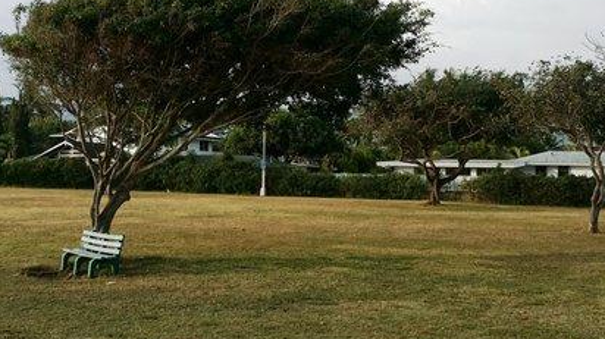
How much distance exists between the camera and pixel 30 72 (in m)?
15.8

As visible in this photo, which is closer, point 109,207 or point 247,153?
point 109,207

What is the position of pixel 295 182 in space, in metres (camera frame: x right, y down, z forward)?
(-0.41, 0.80, 52.35)

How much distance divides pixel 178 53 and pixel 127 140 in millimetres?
3653

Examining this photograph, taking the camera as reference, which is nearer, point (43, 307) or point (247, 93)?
point (43, 307)

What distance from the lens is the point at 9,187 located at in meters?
59.2

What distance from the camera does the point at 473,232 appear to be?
925 inches

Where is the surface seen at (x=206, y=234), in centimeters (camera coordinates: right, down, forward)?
(-244, 164, 2168)

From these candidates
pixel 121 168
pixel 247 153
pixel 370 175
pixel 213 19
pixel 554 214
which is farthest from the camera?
pixel 247 153

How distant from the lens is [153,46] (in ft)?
47.1

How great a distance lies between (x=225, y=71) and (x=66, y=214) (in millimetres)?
15028

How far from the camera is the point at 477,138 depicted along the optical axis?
4353 centimetres

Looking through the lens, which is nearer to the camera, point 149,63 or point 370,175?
point 149,63

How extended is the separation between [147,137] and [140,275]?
389 centimetres

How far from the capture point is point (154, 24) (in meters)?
14.0

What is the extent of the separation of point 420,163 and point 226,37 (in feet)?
95.1

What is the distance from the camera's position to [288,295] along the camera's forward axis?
11.5 m

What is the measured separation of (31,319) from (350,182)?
136 feet

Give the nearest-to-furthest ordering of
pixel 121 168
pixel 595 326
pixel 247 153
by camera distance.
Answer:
1. pixel 595 326
2. pixel 121 168
3. pixel 247 153

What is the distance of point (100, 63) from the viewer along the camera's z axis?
1462cm

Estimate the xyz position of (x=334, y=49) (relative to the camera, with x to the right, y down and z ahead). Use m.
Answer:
(0.57, -2.19, 15.57)

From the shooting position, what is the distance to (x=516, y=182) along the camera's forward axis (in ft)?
149

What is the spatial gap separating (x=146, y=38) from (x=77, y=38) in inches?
47.3
